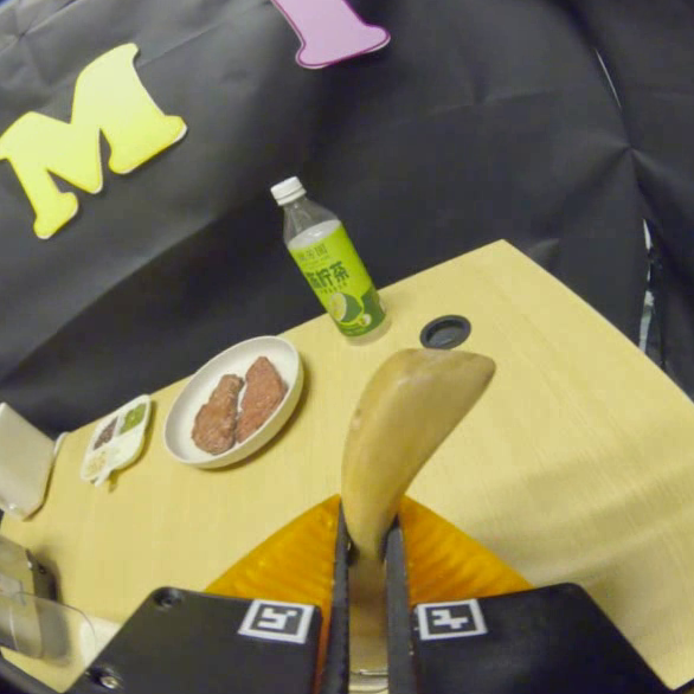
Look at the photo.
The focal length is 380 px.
Query: The green bottle less wide than 0.1m?
[A] Yes [B] No
Result: [A]
Query: Let me check the distance from the pale wooden table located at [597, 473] to the white plate located at [233, 402].
[A] 0.189m [B] 0.388m
Result: [B]
Query: Camera distance of the pale wooden table?
[A] 0.207m [B] 0.338m
Result: [A]
Query: distance between the small snack packet located at [115, 438] and the green bottle located at [329, 263]?
[A] 2.020m [B] 0.954m [C] 0.451m [D] 4.275m
Result: [C]
Query: Can you tell me which is farther away, the green bottle or the white plate?
[A] the green bottle [B] the white plate
Result: [B]
